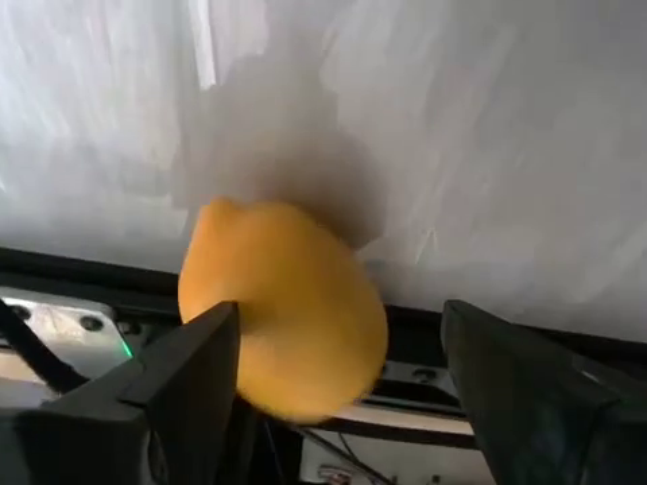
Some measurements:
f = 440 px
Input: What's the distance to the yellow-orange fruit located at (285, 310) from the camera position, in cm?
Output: Looks like 11.4 centimeters.
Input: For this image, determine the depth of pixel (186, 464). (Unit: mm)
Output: Roughly 70 millimeters from the viewpoint.
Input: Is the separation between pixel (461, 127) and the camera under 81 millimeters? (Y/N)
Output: N
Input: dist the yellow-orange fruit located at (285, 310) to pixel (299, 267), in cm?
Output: Roughly 1.2 centimeters in a straight line.
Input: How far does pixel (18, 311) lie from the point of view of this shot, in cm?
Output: Somewhere near 17.2 centimeters.
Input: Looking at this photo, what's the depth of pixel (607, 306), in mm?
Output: Roughly 181 millimeters from the viewpoint.
